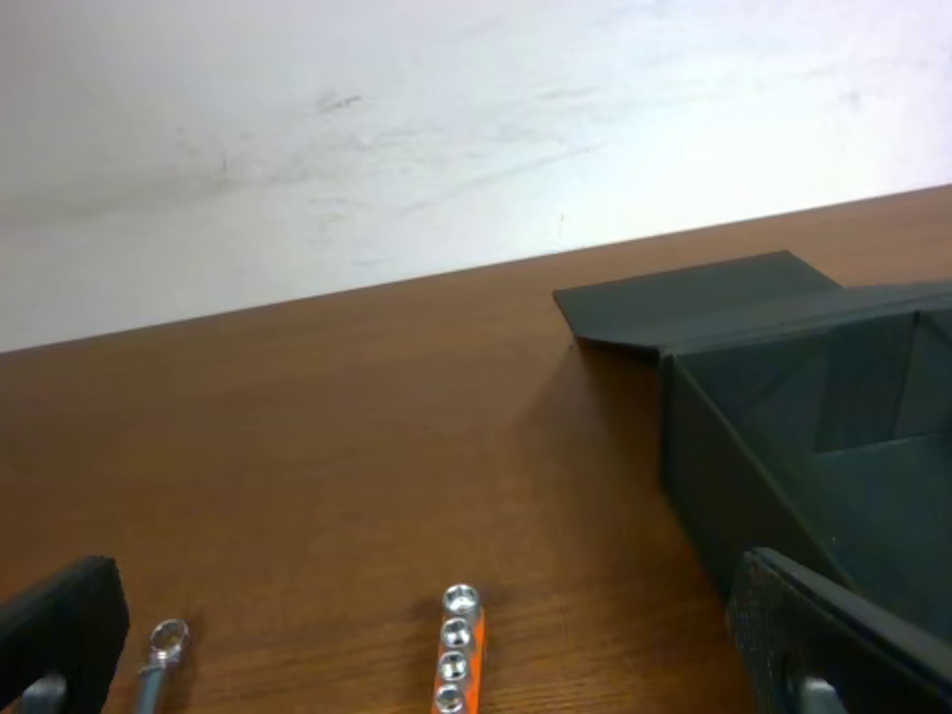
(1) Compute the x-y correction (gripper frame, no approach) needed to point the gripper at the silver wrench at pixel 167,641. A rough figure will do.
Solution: left: 12cm; down: 18cm
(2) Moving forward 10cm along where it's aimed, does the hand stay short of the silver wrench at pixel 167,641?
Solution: yes
